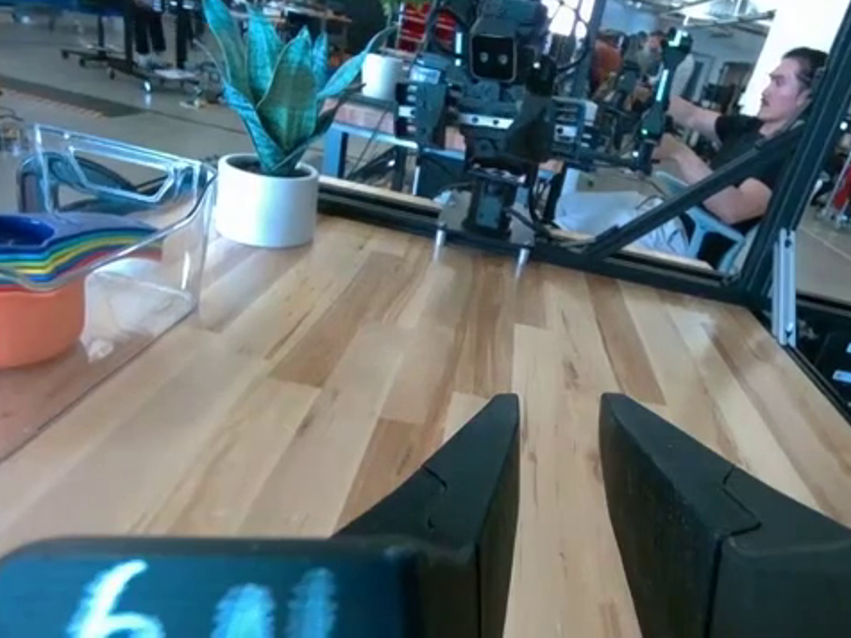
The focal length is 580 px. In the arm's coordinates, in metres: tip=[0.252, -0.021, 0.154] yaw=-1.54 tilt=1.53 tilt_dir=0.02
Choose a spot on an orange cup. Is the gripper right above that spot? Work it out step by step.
Orange cup: pixel (6, 327)
Where the gripper would land: below the image
Error right in the image ≈ -0.276 m
Error up in the image ≈ 0.206 m
Image right, in the arm's axes = (cos(yaw), sin(yaw)) = (cos(-1.54), sin(-1.54)) = (0.031, -1.000)
Image up, in the arm's axes = (-sin(yaw), cos(yaw)) = (1.000, 0.031)
Move = error right × image right + error up × image up = -0.276 × (0.031, -1.000) + 0.206 × (1.000, 0.031) = (0.197, 0.282) m
Goal = tip + move = (0.252, -0.021) + (0.197, 0.282) = (0.449, 0.261) m
Length of the move = √(0.197² + 0.282²) = 0.344 m
Lined up (within 0.02 m)? 0.344 ≥ 0.02, so no
